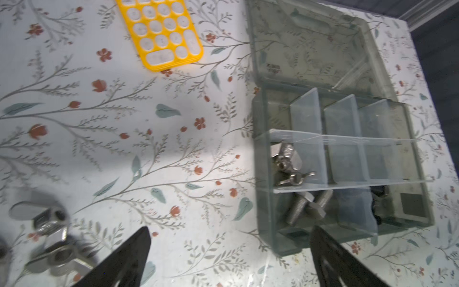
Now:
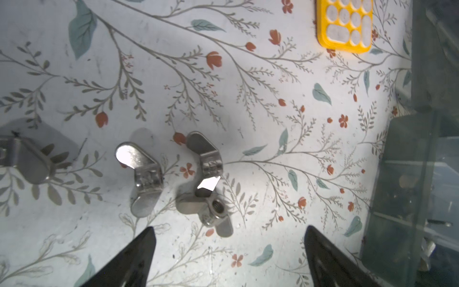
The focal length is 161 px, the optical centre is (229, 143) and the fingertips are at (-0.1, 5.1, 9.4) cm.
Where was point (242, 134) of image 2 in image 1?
[87, 179]
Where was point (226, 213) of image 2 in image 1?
[78, 256]
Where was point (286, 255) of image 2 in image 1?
[171, 263]
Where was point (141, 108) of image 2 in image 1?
out of view
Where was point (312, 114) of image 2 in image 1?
[162, 132]
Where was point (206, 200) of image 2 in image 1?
[48, 255]
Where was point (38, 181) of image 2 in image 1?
out of view
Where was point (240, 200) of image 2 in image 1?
[103, 236]
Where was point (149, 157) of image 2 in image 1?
out of view
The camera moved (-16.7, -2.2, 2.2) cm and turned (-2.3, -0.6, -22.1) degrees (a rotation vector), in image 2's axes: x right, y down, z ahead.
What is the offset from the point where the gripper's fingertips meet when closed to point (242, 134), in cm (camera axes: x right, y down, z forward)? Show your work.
Same point in image 1: (87, 179)
Lens distortion: small
Without the rotation = (87, 179) rotated by (2.3, 0.6, 22.1) degrees = (88, 117)
Disparity in x = 88 - 242 = -154 px
Pixels from centre = 88 - 229 = -141 px
Depth = (focal length * move right - pixels from centre * move ahead) / disparity = (161 * (-16.7) - (-141) * 2.2) / (-154) = (-2688.7 - (-310.2)) / (-154) = -2378.5 / (-154) = 15.4 cm
Right of the camera = (x - centre x) * depth / focal length = (242 - 229) * 15.4 / 161 = 1.2 cm
Down from the camera = (y - centre y) * depth / focal length = (134 - 143) * 15.4 / 161 = -0.9 cm
From the fingertips = (right, down, depth) - fingertips = (1.2, -0.9, 15.4) - (-0.1, 5.1, 9.4) = (1.3, -6.0, 6.0) cm
Between the fingers? no
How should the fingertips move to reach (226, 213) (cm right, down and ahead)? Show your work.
Same point in image 1: (78, 256)
Lens distortion: small
Without the rotation = (78, 256) rotated by (2.3, 0.6, 22.1) degrees = (55, 184)
Disparity in x = 55 - 226 = -171 px
Pixels from centre = 55 - 229 = -174 px
Depth = (focal length * move right - pixels from centre * move ahead) / disparity = (161 * (-16.7) - (-174) * 2.2) / (-171) = (-2688.7 - (-382.8)) / (-171) = -2305.9 / (-171) = 13.5 cm
Right of the camera: about -0.3 cm
Down from the camera: about 5.5 cm
From the fingertips = (right, down, depth) - fingertips = (-0.3, 5.5, 13.5) - (-0.1, 5.1, 9.4) = (-0.2, 0.4, 4.1) cm
Between the fingers? no
